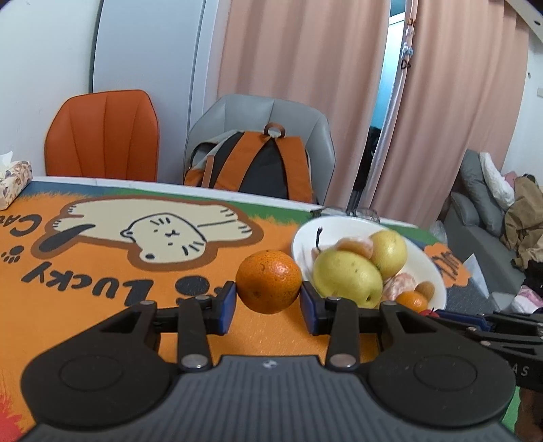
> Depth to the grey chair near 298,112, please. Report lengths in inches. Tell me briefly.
Around 30 inches.
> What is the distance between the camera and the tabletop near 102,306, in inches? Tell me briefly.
It's roughly 8 inches from the lens.
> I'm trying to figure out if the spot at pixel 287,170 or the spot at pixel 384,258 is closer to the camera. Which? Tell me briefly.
Should be the spot at pixel 384,258.
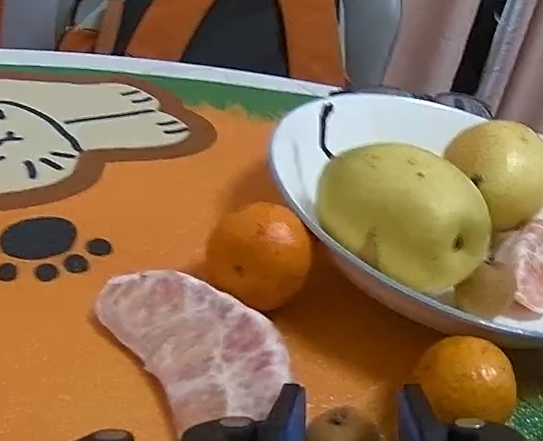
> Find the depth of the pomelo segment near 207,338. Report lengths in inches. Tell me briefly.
Somewhere near 8 inches.
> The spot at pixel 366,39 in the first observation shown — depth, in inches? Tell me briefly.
Depth: 43 inches.
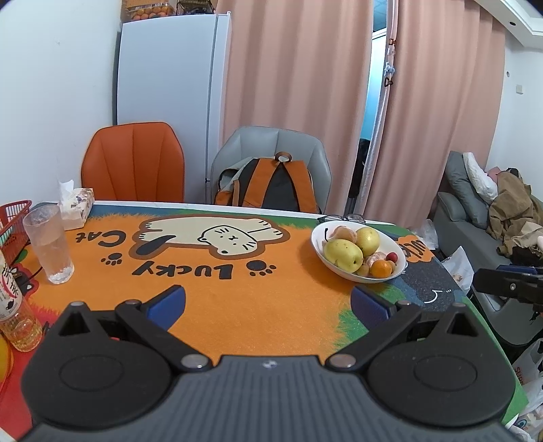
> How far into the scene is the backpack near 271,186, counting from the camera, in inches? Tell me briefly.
Around 35 inches.
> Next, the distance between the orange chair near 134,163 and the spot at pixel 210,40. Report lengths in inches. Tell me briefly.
About 26 inches.
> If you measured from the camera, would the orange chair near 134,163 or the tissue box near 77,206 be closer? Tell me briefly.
That would be the tissue box.
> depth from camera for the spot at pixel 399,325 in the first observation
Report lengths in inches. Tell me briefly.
That's 3 inches.
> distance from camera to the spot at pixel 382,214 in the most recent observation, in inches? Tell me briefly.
75 inches, roughly.
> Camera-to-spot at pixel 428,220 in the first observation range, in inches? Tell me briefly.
It's roughly 70 inches from the lens.
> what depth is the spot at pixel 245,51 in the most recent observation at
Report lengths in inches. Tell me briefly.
Roughly 51 inches from the viewpoint.
